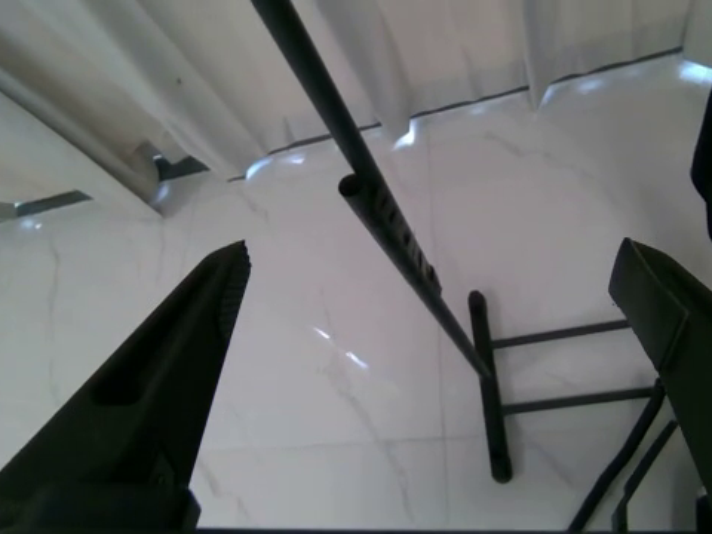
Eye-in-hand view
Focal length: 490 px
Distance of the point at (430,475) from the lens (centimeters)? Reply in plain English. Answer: 99.8 cm.
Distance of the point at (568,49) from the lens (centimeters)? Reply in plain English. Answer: 120.4 cm.
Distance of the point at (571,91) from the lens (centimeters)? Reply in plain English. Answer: 126.8 cm.
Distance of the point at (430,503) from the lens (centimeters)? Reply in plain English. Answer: 97.4 cm.
